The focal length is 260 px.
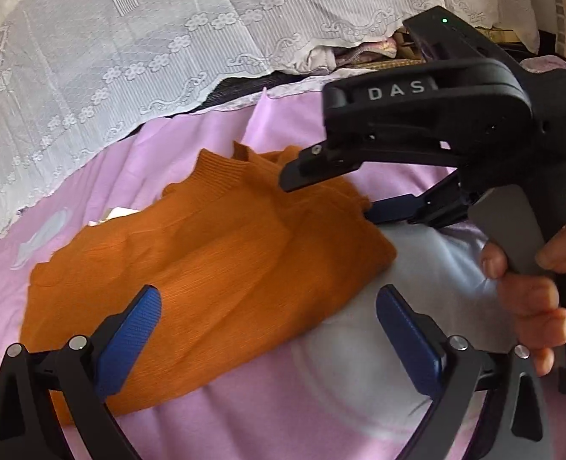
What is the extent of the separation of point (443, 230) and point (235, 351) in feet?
0.509

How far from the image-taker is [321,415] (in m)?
0.105

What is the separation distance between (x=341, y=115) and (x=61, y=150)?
2.400 feet

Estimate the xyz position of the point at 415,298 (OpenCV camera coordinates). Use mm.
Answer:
(79, 41, 138)

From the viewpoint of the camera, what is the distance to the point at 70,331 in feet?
0.427

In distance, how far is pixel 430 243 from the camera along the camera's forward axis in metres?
0.158

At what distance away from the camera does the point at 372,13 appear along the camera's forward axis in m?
0.387

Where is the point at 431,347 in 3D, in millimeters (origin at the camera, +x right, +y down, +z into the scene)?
(47, 37, 67)

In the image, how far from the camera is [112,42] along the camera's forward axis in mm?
383

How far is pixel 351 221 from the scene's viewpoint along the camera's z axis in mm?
170

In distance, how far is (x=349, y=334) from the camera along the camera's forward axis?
0.444 ft

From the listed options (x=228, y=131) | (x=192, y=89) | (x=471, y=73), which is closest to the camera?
(x=471, y=73)

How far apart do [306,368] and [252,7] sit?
60.9cm

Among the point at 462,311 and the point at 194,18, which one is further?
the point at 194,18

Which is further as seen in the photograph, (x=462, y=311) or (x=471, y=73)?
(x=462, y=311)

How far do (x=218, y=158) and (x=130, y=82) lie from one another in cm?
44.7

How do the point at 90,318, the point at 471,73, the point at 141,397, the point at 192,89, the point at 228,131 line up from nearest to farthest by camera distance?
the point at 471,73, the point at 141,397, the point at 90,318, the point at 228,131, the point at 192,89

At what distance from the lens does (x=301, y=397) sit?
114 millimetres

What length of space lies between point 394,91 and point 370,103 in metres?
0.011

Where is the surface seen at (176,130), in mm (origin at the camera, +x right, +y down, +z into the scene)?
(-193, -179, 423)

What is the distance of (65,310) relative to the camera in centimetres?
14.4

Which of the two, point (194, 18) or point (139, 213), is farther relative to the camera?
point (194, 18)

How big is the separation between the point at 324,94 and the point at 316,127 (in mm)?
251
